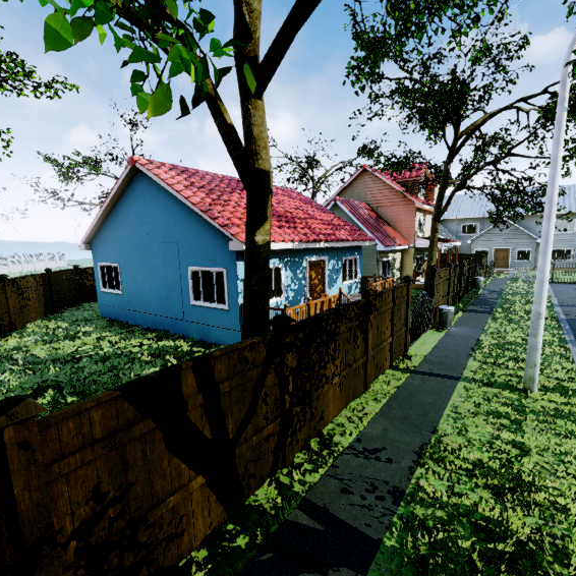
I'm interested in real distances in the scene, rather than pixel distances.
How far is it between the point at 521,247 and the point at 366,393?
3549 centimetres

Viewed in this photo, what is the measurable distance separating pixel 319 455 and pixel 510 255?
3807 cm

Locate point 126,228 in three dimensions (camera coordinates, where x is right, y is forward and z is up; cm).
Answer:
(-693, 1437, 254)

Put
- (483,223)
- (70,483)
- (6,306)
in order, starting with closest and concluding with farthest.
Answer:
(70,483) → (6,306) → (483,223)

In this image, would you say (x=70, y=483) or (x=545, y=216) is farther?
(x=545, y=216)

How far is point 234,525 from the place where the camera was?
436 centimetres

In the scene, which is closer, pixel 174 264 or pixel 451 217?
pixel 174 264

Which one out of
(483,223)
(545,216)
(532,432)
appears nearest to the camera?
(532,432)

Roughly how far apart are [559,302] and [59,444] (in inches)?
988

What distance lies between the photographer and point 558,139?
282 inches

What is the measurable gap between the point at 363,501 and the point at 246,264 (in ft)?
14.0

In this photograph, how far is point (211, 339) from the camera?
1198 cm

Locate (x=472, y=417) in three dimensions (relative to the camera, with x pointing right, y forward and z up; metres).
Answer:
(4.03, 6.87, -2.83)

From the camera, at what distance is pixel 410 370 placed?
31.0 ft

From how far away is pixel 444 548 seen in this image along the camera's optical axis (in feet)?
12.9

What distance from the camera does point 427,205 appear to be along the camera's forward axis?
2642cm

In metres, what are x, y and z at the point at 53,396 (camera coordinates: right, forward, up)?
(-5.77, 8.13, -2.69)

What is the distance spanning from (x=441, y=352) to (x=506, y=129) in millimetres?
19555

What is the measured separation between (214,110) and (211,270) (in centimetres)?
666

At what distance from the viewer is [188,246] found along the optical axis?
12.0 meters

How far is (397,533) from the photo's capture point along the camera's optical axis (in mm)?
4148

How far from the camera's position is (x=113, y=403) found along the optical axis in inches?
121
